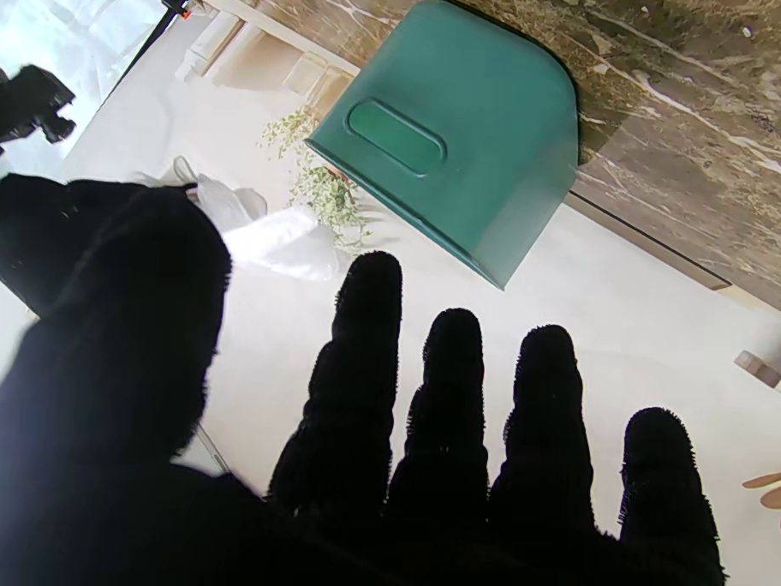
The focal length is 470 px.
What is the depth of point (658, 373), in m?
0.562
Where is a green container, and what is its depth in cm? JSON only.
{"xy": [446, 130], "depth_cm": 31.0}
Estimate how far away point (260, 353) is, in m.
0.797
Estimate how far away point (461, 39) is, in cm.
32.3
